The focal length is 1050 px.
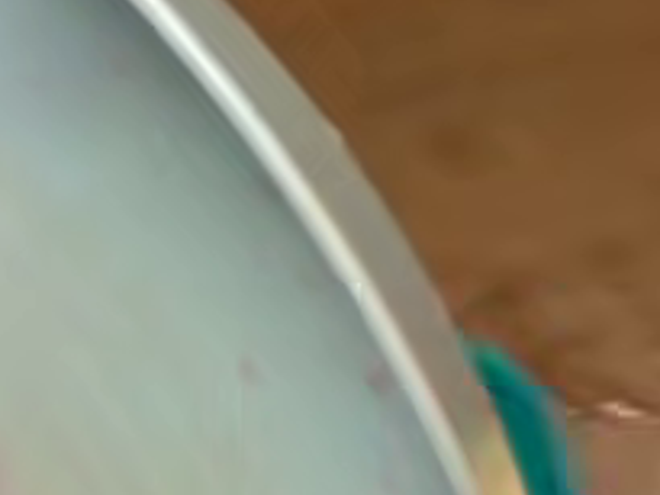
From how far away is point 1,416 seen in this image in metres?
0.12

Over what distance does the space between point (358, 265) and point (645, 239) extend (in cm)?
30.3

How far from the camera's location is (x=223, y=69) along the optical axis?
9.3cm

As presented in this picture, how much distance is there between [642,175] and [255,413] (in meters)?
0.31

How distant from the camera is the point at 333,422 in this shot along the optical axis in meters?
0.10

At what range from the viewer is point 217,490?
0.11 m

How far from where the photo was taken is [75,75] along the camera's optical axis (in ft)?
0.36

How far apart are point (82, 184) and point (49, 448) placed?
3.1 centimetres

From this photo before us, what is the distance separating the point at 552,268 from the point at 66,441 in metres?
0.28

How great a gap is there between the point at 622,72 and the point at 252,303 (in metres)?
0.34

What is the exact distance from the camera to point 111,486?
120 mm

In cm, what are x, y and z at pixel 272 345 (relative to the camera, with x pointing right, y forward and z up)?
(-0.5, 10.6, -1.0)

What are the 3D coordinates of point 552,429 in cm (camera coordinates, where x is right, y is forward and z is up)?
(7.5, 34.4, -6.1)

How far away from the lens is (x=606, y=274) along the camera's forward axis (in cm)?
37.0

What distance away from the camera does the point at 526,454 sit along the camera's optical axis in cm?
33.8

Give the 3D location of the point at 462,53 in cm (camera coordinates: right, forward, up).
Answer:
(5.5, 43.1, 7.9)

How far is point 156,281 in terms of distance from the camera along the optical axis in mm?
111

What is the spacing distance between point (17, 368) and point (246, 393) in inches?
1.11
